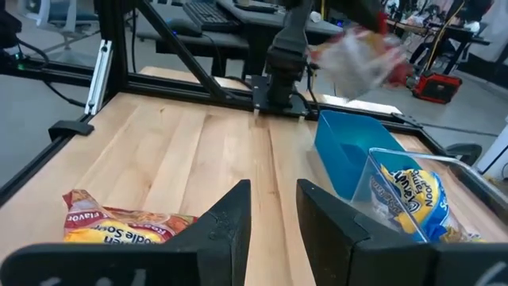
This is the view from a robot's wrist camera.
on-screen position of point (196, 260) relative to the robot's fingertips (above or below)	below
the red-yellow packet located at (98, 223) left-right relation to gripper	left
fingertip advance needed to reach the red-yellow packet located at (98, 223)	8.6 cm
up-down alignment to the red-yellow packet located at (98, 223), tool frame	8.5 cm down
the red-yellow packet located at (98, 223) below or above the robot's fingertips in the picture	below
